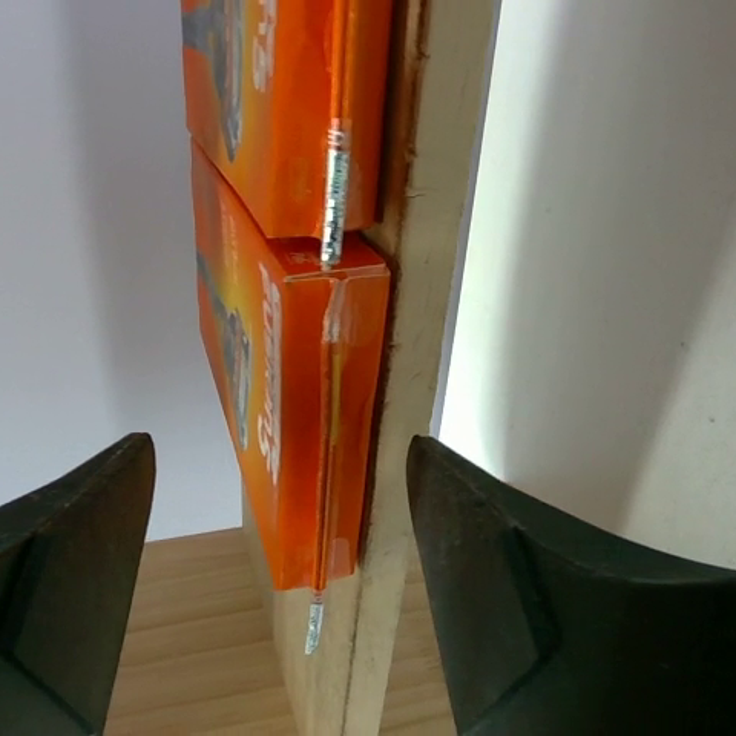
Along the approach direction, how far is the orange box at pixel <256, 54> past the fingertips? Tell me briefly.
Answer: About 2.2 inches, forward only.
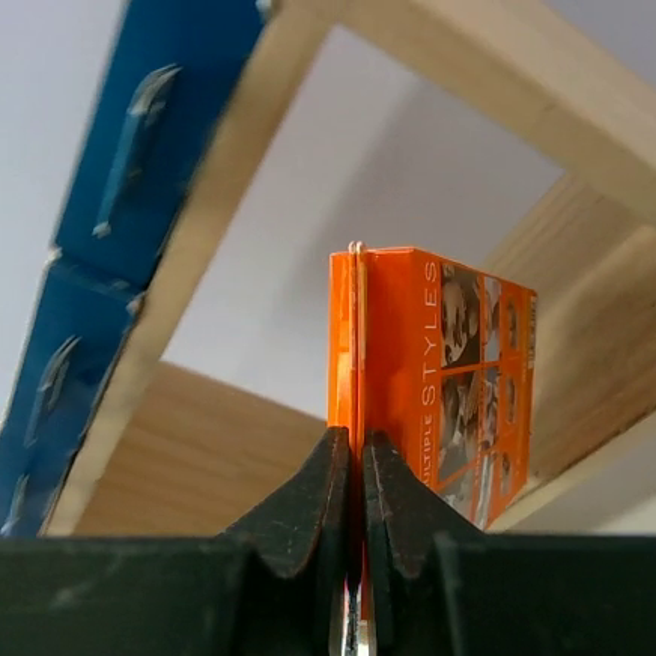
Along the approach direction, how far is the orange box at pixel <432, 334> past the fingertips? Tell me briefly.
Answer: About 0.9 inches, forward only.
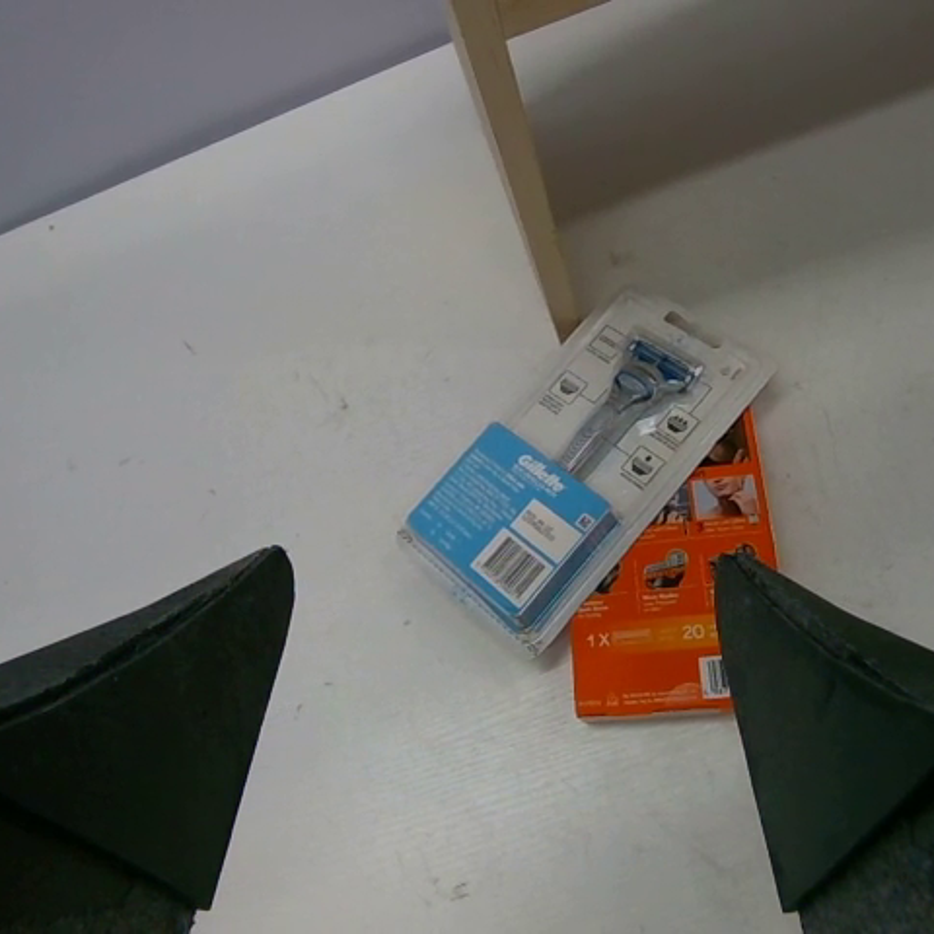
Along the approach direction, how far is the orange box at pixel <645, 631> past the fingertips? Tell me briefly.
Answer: About 3.4 inches, forward only.
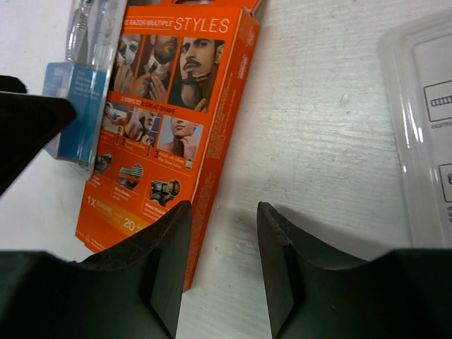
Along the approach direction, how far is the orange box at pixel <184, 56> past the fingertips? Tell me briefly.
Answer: About 2.8 inches, forward only.
